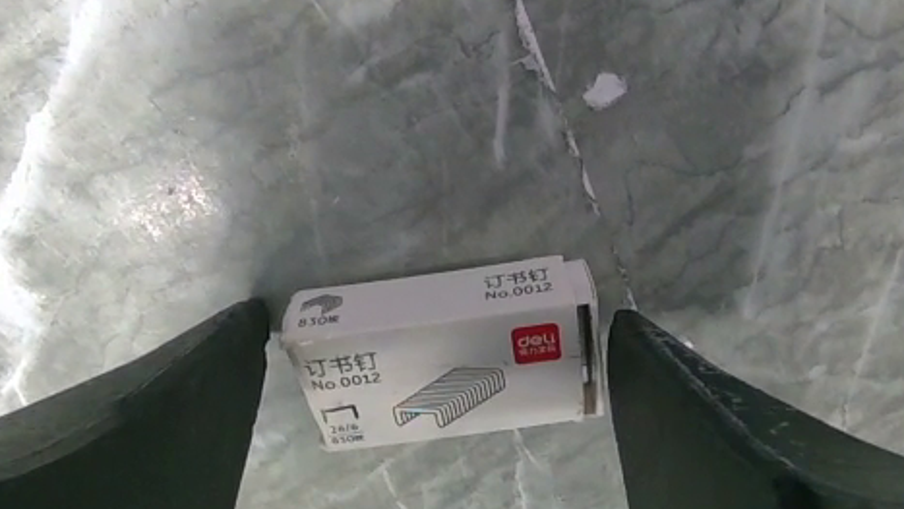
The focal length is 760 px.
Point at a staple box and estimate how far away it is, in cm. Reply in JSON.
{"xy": [440, 349], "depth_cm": 13.7}
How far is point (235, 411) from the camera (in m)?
0.13
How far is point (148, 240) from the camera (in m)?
0.14
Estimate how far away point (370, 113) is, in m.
0.13
